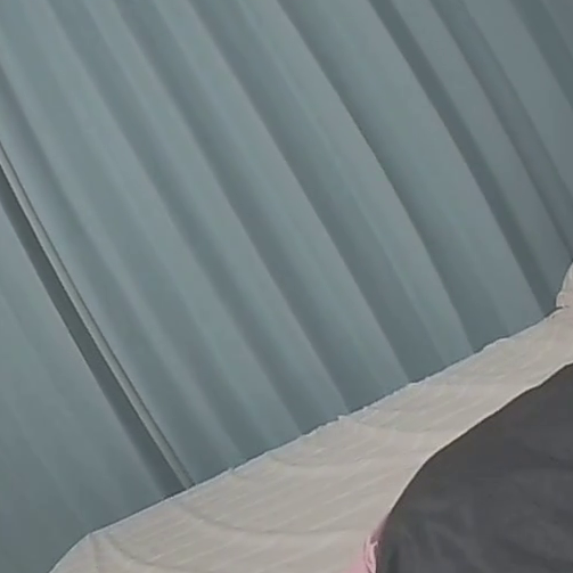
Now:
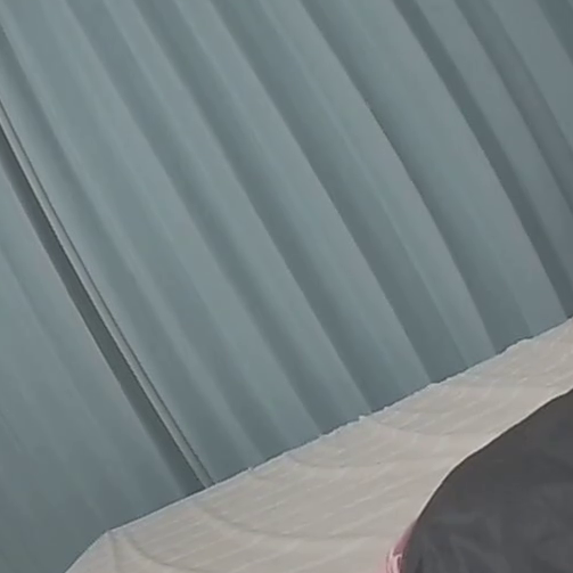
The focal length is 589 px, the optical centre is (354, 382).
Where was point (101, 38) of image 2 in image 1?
[83, 42]
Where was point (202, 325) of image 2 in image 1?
[182, 327]
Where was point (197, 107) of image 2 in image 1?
[178, 111]
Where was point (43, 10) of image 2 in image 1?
[26, 14]
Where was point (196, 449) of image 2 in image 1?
[176, 450]
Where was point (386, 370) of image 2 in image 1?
[365, 370]
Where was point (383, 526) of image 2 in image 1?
[361, 520]
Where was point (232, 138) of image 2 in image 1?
[213, 142]
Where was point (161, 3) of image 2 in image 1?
[142, 8]
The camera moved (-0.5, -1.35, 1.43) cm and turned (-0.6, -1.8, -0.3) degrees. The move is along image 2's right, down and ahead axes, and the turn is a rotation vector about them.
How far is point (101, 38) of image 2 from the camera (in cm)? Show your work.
Same point in image 1: (83, 42)
Lens distortion: too large to triangulate
Depth ≈ 153.2 cm
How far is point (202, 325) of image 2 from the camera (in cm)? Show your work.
Same point in image 1: (182, 327)
Lens distortion: small
With the camera's turn undone = (182, 327) rotated by (0.6, 1.8, 0.3) degrees = (202, 320)
Disparity in y = 320 - 325 = -5 px, too small to triangulate
Depth ≈ 173.2 cm
